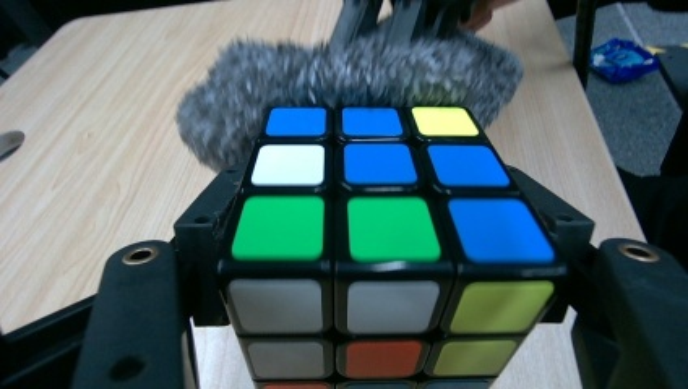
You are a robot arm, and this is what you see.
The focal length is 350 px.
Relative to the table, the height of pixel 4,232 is 0 mm.
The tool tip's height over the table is 98 mm.
